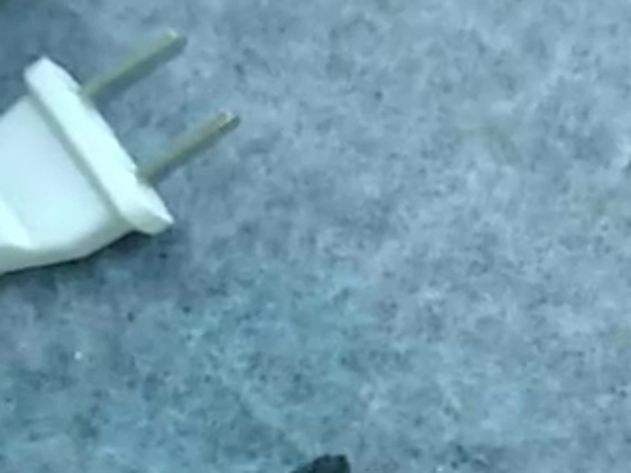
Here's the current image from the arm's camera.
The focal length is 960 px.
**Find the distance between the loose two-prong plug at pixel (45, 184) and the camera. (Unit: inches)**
4.8

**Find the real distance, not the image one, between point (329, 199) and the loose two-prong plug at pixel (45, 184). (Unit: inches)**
1.4

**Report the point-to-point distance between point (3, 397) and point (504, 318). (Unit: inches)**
2.6

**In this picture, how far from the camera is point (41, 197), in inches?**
4.8

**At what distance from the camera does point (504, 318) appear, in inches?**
5.1

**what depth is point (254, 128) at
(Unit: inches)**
5.2

